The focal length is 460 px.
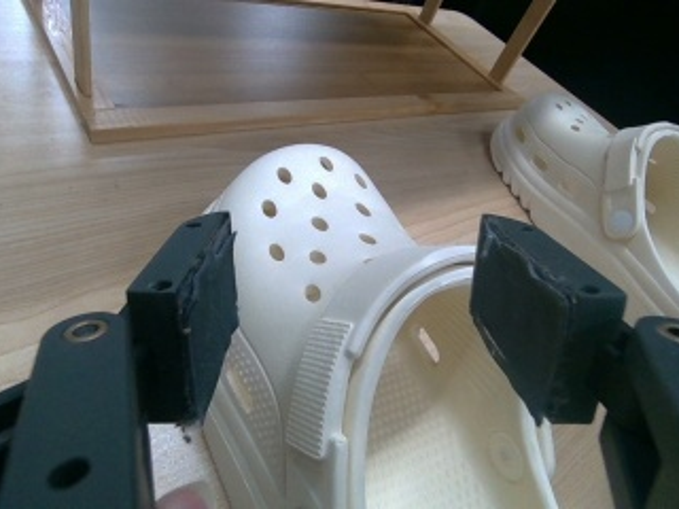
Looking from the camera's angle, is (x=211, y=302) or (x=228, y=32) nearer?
(x=211, y=302)

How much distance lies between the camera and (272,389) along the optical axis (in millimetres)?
142

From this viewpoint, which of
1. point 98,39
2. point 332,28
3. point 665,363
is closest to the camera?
point 665,363

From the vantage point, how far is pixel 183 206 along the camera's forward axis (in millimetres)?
259

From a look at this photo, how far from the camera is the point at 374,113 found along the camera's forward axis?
40.0 centimetres

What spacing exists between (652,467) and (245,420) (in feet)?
0.38

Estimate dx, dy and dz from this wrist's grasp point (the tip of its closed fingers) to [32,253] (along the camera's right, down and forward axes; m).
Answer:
(-0.144, 0.004, 0.101)

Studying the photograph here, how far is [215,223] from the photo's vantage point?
3.94 inches

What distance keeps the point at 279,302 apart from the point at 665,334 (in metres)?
0.11

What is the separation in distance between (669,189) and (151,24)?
424mm

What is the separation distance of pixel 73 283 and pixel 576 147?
35.0cm

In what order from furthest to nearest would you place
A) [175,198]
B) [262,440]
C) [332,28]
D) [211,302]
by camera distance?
[332,28], [175,198], [262,440], [211,302]

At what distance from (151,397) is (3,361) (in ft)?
0.45

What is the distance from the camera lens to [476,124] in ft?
1.54

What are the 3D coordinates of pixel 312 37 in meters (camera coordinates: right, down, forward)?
(-0.027, -0.222, 0.468)

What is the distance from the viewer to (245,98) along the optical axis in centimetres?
34.9

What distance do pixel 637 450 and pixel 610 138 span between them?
0.34 metres

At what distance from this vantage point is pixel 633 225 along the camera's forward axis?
301 millimetres

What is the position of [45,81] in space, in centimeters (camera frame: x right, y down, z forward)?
(-18.9, -11.1, 28.9)

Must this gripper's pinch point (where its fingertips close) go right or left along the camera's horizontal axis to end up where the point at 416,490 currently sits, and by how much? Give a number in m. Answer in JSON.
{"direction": "right", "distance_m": 0.027}

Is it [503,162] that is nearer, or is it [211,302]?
[211,302]

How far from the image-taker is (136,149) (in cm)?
27.7

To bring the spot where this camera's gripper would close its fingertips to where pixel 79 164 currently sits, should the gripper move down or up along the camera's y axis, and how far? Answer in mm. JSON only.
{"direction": "up", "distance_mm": 46}

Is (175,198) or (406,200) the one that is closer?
(175,198)

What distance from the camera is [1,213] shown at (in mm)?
216

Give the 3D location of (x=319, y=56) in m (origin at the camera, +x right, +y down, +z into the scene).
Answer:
(-0.020, -0.191, 0.443)

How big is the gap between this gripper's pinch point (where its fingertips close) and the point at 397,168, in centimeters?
26.6
